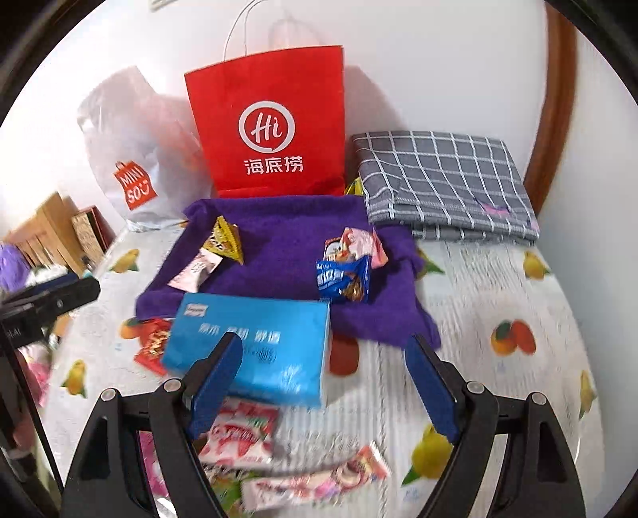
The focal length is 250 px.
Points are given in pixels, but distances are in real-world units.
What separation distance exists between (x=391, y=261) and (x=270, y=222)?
0.687 ft

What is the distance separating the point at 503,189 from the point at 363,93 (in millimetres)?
322

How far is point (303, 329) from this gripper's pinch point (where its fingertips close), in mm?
77

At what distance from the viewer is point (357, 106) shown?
1.249 feet

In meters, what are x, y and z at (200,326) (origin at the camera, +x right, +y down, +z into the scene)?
(-0.116, 0.052, 0.205)

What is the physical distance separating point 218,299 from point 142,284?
0.213 m

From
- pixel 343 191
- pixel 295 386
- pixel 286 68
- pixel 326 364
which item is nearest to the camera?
pixel 295 386

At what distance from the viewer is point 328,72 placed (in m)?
0.241

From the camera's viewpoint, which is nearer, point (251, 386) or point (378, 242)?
point (251, 386)

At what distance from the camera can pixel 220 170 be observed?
0.361 m

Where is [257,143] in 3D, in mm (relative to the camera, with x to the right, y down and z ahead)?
(-100, -191, 324)

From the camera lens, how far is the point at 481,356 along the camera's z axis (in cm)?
22.7

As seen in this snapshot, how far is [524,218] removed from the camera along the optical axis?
1.070 feet

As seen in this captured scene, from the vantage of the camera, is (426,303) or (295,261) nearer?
(426,303)

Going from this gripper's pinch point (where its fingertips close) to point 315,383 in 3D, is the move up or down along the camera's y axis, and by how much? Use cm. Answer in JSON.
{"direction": "down", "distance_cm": 5.0}

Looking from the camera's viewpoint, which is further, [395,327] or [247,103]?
[247,103]

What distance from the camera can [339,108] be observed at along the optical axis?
282 mm

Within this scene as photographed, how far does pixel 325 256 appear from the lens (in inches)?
11.78

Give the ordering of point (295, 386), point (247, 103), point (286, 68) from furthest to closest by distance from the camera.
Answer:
point (247, 103) → point (286, 68) → point (295, 386)

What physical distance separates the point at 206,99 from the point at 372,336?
38.7 cm

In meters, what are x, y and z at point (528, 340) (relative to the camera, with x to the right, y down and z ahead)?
(0.268, 0.092, 0.228)

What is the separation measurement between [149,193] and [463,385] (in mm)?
487

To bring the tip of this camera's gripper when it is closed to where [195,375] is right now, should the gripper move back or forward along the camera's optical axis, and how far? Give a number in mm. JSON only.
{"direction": "back", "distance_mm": 56}

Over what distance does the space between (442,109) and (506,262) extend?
0.311m

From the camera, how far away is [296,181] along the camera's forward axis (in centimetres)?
37.3

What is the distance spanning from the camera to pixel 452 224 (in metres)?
0.309

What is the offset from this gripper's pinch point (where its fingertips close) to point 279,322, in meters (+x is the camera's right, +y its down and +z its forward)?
(-0.040, 0.009, 0.078)
